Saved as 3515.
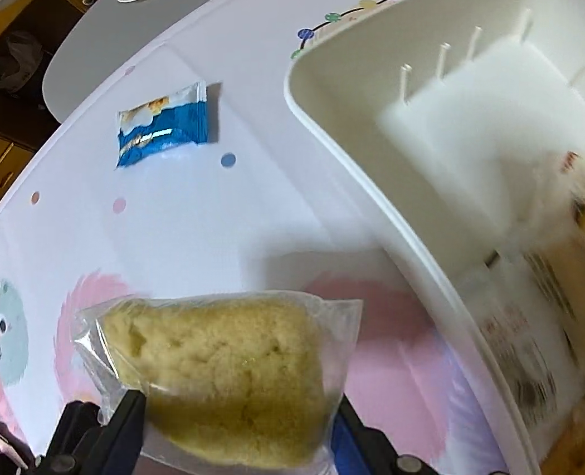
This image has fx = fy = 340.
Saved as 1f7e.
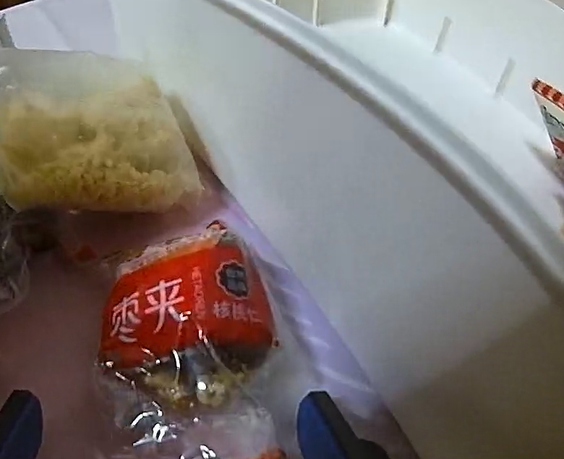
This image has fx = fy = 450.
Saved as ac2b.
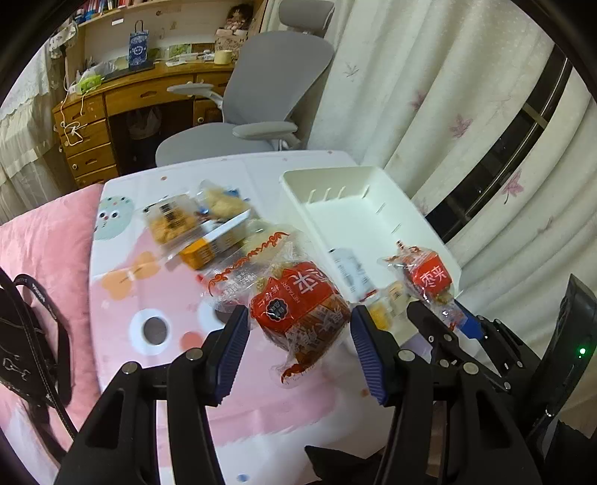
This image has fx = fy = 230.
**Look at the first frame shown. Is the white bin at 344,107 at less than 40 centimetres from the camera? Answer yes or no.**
Yes

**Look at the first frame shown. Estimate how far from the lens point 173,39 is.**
Around 26.1 centimetres.

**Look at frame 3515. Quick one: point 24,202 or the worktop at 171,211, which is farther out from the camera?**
I think point 24,202.

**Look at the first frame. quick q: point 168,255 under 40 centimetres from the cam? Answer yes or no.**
Yes

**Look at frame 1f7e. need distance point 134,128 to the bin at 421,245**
It's about 10.2 centimetres.

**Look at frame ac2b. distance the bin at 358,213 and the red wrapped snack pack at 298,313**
Looks like 42.4 centimetres.

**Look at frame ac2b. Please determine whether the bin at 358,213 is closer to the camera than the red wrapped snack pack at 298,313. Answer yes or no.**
No

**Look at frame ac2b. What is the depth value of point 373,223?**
Depth: 48.2 centimetres.

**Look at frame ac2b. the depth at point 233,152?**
About 83.5 centimetres from the camera.

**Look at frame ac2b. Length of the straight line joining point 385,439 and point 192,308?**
That's roughly 35.3 centimetres.

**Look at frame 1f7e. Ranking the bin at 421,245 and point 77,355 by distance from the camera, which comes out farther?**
Point 77,355.

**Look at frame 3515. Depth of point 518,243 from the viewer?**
16.0 centimetres, roughly.

